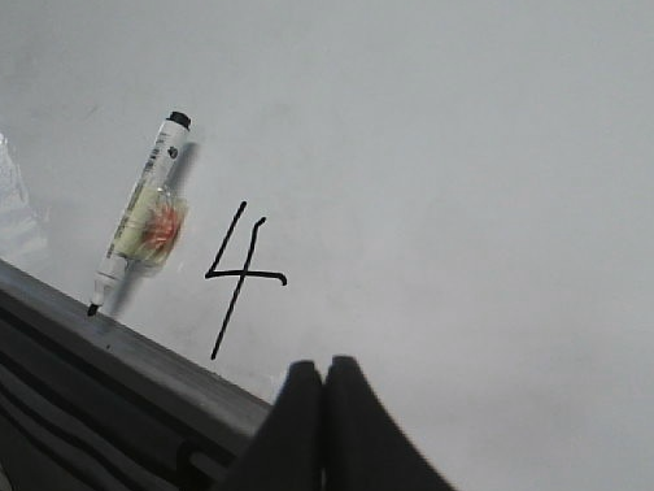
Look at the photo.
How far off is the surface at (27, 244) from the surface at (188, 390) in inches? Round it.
8 inches
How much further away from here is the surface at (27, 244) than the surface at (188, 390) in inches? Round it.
5 inches
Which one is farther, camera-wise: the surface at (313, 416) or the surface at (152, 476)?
The surface at (152, 476)
